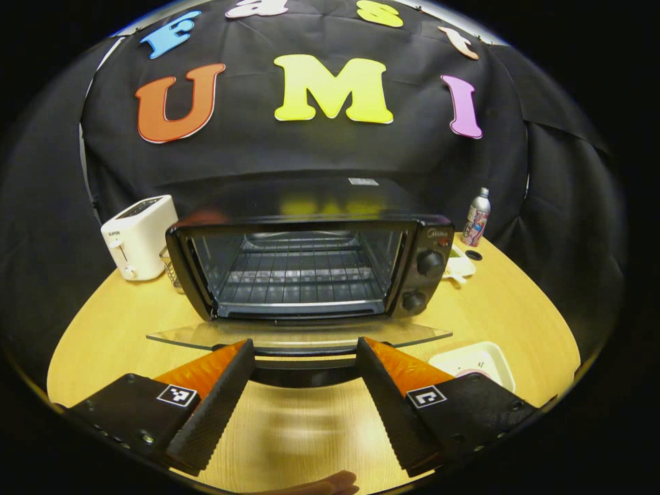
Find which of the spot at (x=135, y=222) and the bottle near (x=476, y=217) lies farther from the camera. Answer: The bottle near (x=476, y=217)
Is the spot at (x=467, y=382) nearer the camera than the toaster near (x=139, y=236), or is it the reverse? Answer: The spot at (x=467, y=382)
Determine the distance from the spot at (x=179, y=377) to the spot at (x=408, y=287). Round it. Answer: 25 centimeters
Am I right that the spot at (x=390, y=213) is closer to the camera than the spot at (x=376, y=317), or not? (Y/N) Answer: Y
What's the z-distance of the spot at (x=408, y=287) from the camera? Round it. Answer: 25 centimeters
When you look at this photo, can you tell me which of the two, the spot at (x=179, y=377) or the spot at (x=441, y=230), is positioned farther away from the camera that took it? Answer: The spot at (x=441, y=230)
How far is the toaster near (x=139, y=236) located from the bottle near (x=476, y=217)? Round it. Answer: 76 centimeters
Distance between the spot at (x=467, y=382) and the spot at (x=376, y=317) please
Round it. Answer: 22 centimeters
